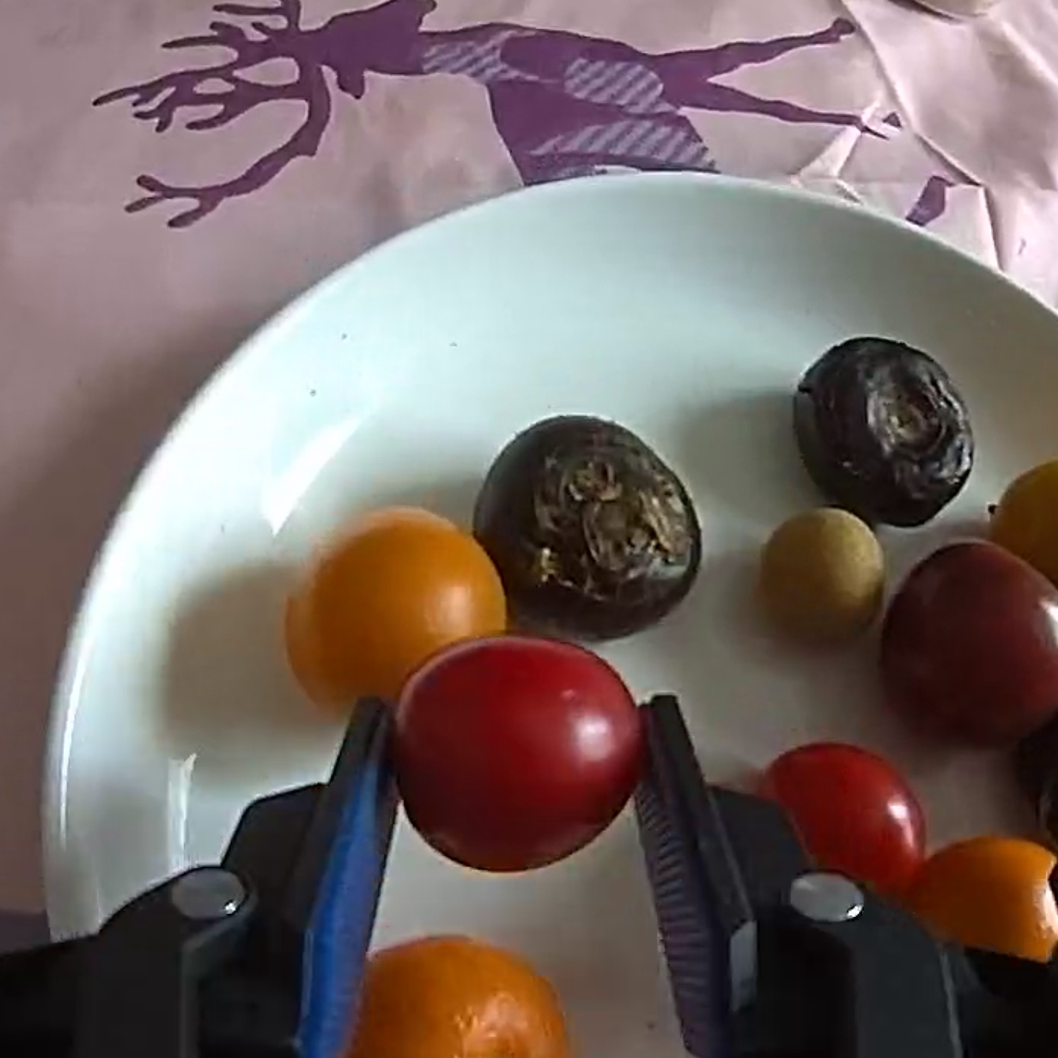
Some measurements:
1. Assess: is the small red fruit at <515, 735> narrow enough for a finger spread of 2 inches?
yes
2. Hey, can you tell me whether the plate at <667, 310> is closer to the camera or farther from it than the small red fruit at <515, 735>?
farther
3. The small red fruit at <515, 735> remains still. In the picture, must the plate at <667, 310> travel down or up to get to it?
down
